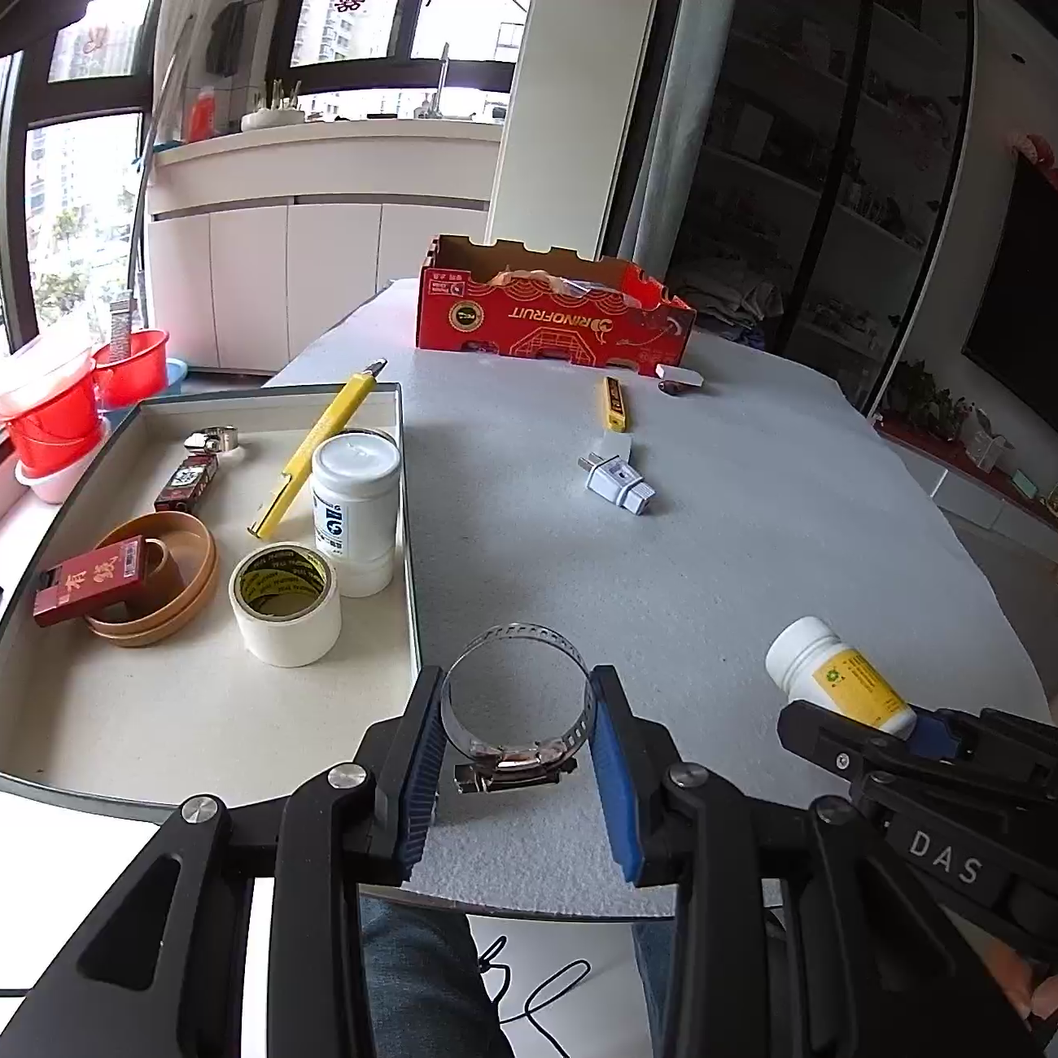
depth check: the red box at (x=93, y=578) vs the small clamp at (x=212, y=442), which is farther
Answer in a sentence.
Between the red box at (x=93, y=578) and the small clamp at (x=212, y=442), the more distant from the lens is the small clamp.
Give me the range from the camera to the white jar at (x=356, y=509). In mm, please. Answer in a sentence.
The white jar at (x=356, y=509) appears at a camera distance of 196 millimeters.
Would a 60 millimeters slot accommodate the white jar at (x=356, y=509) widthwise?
yes
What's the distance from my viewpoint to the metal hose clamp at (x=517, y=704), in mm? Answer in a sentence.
By my estimate, the metal hose clamp at (x=517, y=704) is 210 millimeters from the camera.
